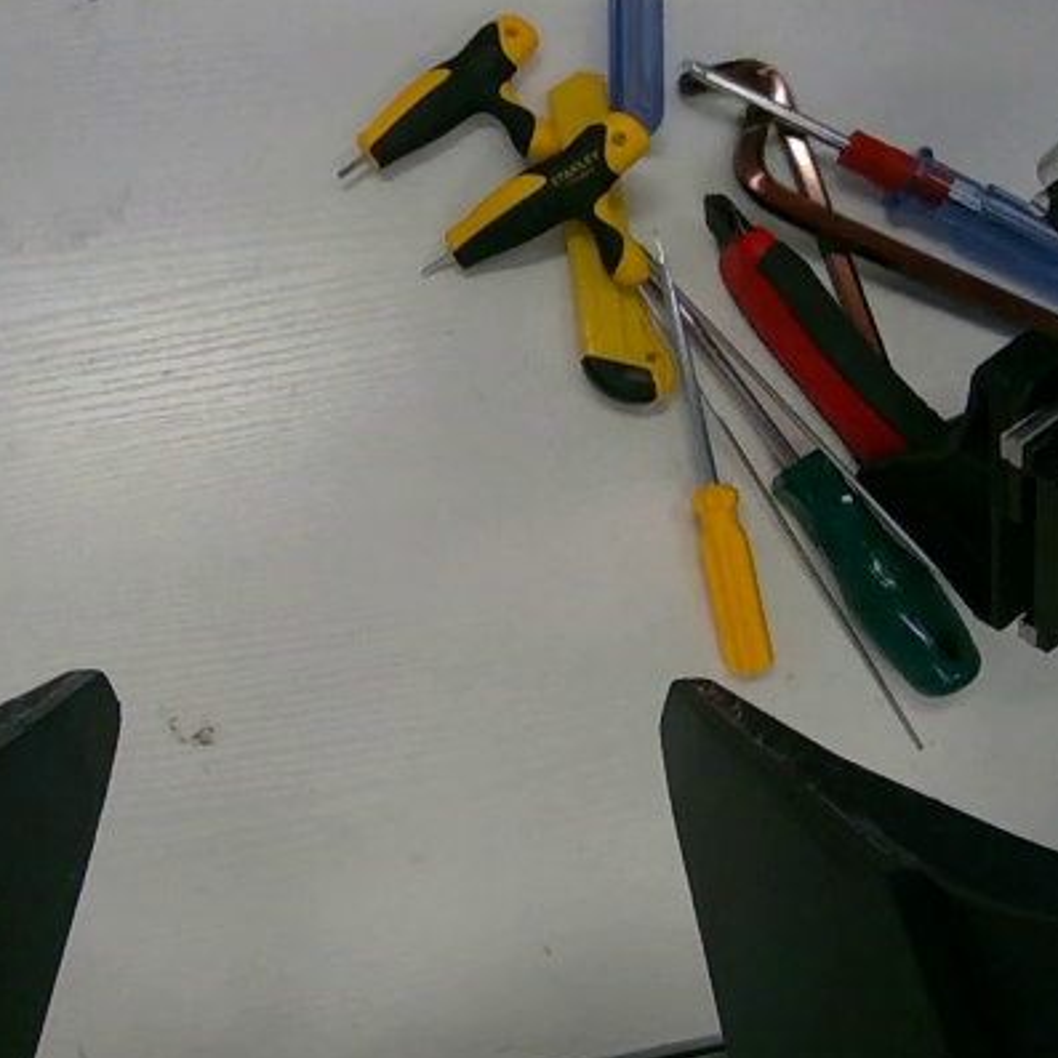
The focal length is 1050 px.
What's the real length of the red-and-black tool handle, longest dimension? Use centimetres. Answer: 11.4
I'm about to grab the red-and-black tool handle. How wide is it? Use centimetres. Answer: 2.6
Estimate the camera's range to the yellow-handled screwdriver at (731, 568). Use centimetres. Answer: 36.5
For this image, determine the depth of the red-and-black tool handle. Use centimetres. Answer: 36.2
